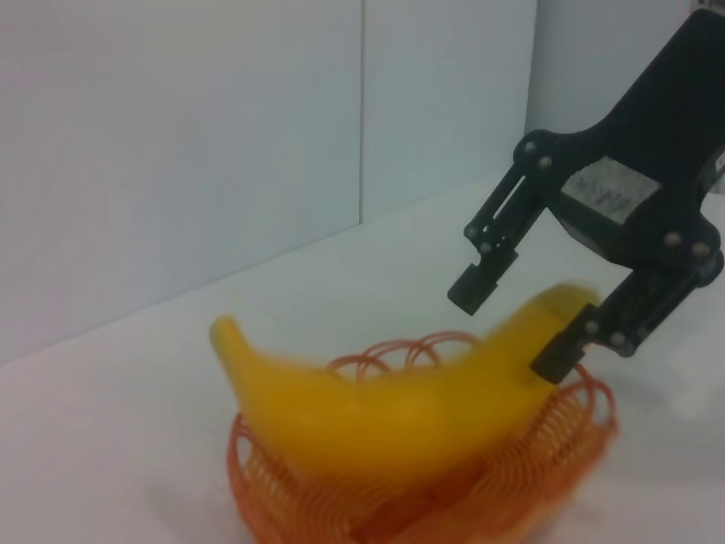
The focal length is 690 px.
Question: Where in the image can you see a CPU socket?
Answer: This photo doesn't show any CPU socket.

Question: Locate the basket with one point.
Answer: (284, 510)

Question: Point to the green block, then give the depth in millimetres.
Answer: This image doesn't seem to have a green block in it.

